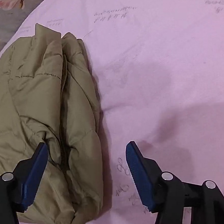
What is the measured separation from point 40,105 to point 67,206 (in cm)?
10.2

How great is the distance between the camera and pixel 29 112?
0.483 feet

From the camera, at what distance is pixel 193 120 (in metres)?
0.124

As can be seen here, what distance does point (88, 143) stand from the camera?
145 millimetres

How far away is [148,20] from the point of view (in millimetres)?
189

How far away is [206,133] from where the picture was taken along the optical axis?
114 millimetres

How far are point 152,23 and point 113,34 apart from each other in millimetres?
67

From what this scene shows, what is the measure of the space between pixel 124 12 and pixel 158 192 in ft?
0.847

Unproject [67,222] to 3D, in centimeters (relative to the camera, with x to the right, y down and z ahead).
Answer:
(-3.6, 10.5, 11.8)

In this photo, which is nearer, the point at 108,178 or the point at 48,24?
the point at 108,178

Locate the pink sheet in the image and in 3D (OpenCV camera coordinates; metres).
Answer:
(187, 62), at (0.078, -0.048, 0.142)

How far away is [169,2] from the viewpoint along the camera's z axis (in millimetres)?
175

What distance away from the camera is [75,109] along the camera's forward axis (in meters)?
0.160

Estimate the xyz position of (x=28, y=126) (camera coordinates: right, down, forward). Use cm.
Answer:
(-8.4, 1.5, 14.5)

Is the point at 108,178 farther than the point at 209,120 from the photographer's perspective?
Yes

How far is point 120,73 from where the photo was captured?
186mm

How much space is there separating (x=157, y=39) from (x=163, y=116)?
95mm

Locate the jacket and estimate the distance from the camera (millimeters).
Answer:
(39, 118), 143 millimeters

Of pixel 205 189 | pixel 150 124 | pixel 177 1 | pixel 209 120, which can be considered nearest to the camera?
pixel 205 189
